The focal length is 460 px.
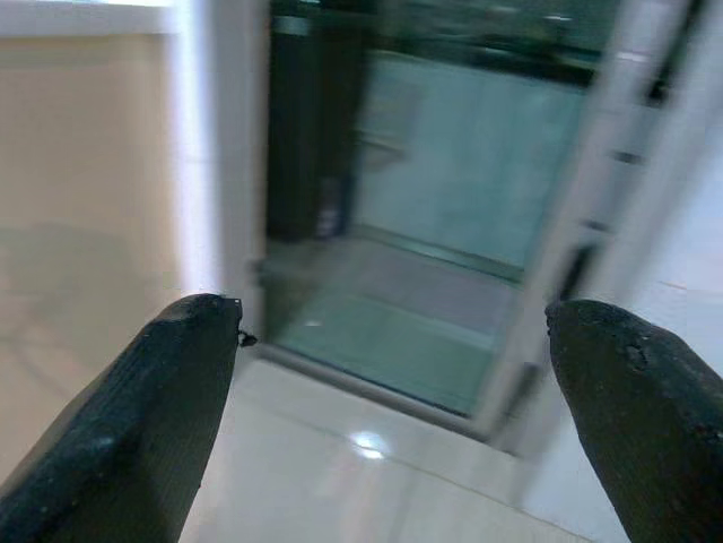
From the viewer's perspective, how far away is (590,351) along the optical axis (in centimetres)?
8.4

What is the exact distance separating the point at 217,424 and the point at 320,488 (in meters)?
0.907

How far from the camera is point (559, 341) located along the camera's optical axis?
3.82 inches

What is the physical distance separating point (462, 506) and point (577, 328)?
0.940 m

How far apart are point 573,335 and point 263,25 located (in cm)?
87.7

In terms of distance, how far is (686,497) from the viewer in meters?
0.063

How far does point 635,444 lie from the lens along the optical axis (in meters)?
0.072

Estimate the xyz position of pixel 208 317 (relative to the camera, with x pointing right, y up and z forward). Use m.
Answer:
(-0.028, -0.009, 0.083)

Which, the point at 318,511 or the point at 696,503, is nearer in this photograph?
the point at 696,503

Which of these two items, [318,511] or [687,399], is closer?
[687,399]

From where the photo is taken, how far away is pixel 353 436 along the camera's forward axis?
100.0 centimetres

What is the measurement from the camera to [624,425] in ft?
0.243

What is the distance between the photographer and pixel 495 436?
1016 millimetres

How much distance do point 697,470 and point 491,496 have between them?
0.985 m

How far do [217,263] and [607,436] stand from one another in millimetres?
883

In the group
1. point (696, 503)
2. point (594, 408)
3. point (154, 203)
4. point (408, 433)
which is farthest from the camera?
point (408, 433)

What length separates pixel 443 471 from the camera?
3.125 feet

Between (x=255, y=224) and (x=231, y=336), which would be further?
(x=255, y=224)

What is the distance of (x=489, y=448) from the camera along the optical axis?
1.008m

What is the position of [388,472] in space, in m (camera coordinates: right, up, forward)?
(0.054, -0.420, 0.939)

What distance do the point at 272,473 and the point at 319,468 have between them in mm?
92

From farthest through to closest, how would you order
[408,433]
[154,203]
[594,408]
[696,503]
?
[408,433]
[154,203]
[594,408]
[696,503]

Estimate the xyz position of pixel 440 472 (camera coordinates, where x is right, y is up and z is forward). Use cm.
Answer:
(16.2, -42.5, 94.9)
